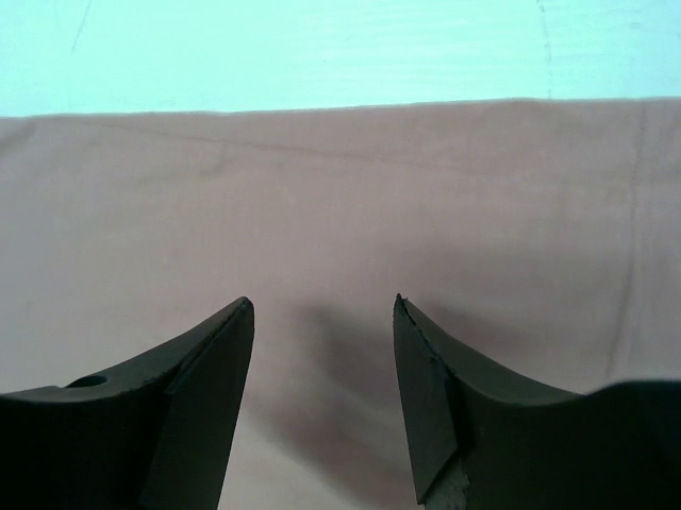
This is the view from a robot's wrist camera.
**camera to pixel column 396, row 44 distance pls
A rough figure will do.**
~7 inches

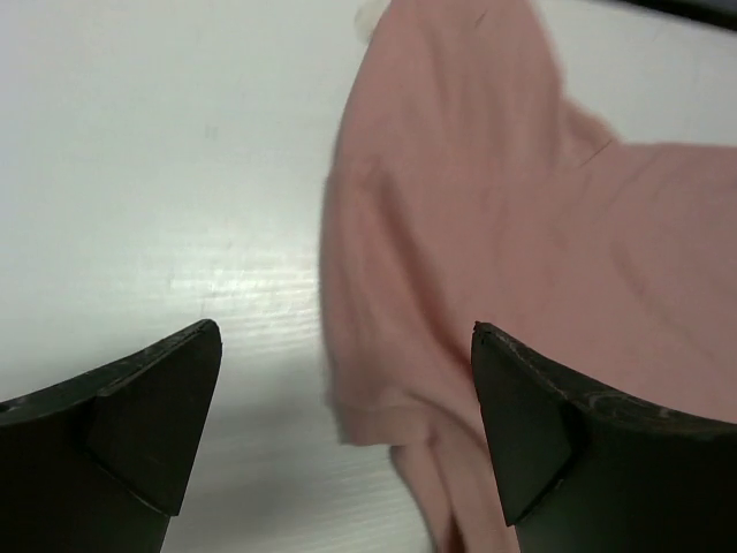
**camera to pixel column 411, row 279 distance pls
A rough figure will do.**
~10 inches

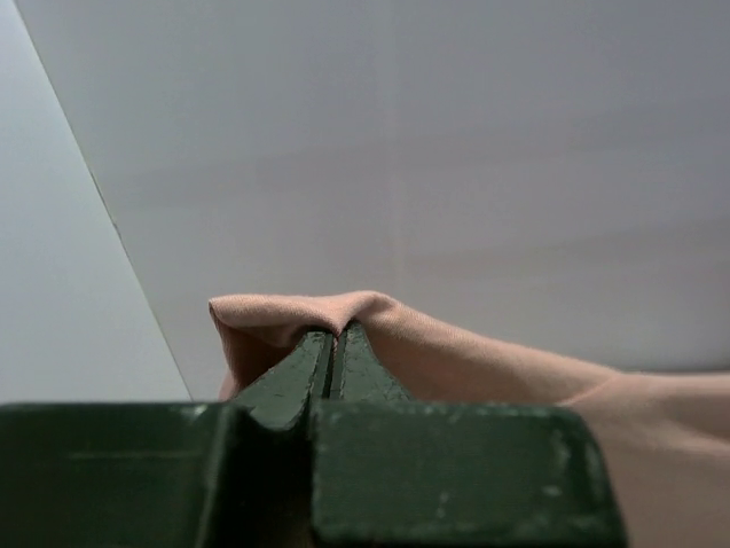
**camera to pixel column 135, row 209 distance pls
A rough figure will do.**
~23 inches

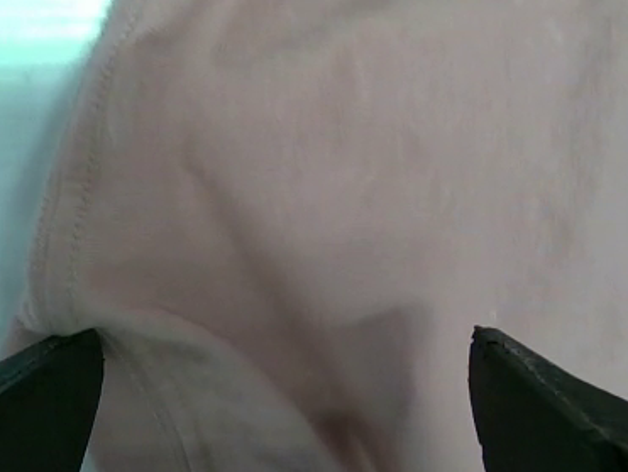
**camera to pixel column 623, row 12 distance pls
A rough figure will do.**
~7 inches

